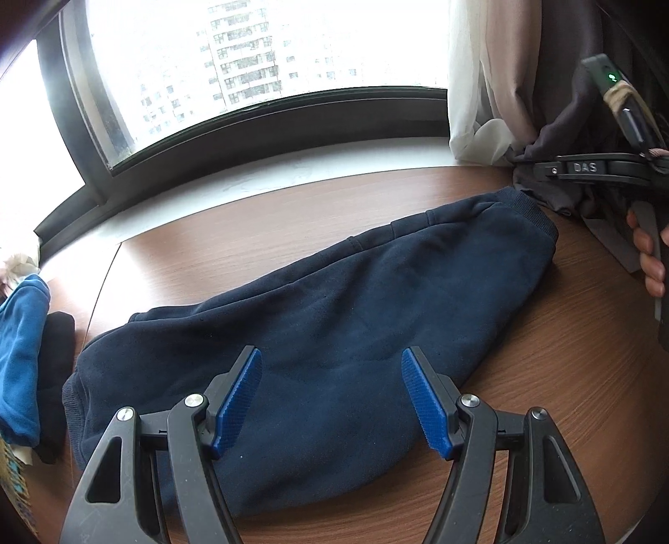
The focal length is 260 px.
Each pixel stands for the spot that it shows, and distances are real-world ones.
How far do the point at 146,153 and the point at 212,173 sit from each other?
144 millimetres

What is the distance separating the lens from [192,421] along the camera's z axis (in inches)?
2.47

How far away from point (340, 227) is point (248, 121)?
0.845 feet

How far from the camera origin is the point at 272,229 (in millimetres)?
283

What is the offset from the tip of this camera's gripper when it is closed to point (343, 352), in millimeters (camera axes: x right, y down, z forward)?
(8, 11, 36)

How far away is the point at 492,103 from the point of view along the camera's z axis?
0.932ft

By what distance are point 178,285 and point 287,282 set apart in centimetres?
14.2

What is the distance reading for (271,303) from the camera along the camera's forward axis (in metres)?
0.190

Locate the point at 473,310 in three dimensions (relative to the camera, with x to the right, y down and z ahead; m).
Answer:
(0.101, 0.019, 0.163)

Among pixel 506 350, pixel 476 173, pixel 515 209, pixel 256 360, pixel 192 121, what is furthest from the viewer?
pixel 192 121

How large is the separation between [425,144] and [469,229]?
268 millimetres

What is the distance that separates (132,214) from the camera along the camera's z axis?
37.6 cm

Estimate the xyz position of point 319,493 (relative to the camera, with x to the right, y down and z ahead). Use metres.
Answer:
(-0.007, 0.117, 0.108)

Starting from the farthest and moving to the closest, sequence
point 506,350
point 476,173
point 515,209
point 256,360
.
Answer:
point 476,173 > point 515,209 > point 506,350 > point 256,360

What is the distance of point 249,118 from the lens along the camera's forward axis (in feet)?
1.121

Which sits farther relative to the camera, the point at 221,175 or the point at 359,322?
the point at 221,175

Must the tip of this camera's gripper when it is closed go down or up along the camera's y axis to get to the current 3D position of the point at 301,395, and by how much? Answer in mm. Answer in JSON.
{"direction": "down", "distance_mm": 35}

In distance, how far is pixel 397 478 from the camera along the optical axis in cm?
12.8

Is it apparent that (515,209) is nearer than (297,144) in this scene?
Yes

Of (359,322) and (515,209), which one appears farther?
(515,209)

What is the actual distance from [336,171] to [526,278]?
28.5cm

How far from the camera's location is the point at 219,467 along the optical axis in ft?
0.391

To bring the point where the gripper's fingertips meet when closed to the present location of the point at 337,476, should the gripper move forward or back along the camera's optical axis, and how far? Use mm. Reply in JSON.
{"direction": "back", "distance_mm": 20}

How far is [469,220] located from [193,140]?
42.7cm

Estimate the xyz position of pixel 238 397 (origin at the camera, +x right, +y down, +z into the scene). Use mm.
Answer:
(-34, 42, 84)

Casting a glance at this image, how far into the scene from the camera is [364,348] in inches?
6.51

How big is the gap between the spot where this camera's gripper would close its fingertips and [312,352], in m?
0.042
